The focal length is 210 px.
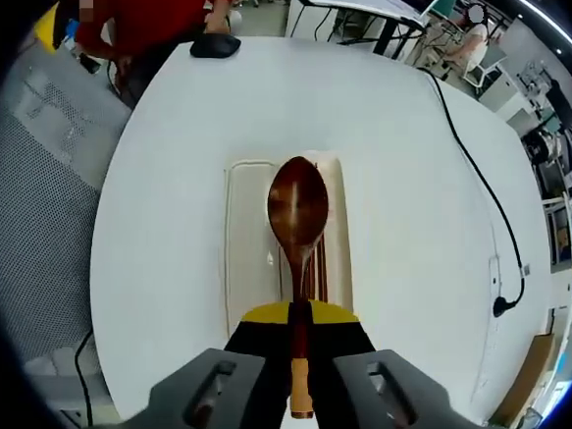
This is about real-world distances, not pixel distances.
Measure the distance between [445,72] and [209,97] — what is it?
2.36 m

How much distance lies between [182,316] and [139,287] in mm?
56

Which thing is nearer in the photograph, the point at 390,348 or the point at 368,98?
the point at 390,348

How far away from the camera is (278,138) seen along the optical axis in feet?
0.75

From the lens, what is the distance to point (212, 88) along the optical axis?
0.25 meters

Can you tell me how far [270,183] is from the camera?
210mm

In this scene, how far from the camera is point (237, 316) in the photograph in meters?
0.17

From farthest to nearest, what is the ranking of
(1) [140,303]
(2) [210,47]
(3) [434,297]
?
(2) [210,47]
(3) [434,297]
(1) [140,303]

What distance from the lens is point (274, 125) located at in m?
0.23

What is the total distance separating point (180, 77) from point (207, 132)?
15.6 centimetres

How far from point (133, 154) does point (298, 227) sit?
23.7 centimetres

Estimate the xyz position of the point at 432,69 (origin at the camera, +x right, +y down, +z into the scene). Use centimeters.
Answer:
(149.8, -150.6, 134.2)

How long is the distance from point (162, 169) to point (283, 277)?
0.18m

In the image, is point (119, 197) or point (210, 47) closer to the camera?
point (119, 197)

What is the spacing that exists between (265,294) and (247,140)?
165 millimetres

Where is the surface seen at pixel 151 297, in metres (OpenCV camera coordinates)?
(-0.136, 0.084, 0.165)

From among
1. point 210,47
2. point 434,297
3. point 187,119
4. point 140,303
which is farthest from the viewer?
point 210,47

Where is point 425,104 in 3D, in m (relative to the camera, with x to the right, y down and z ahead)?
(0.263, -0.209, 0.288)

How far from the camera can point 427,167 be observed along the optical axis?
23.9cm

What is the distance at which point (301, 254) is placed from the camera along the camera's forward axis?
5.00 inches

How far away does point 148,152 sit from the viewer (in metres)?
0.21

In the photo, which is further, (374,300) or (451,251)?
(451,251)

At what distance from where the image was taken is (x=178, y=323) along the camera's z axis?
16.1 centimetres
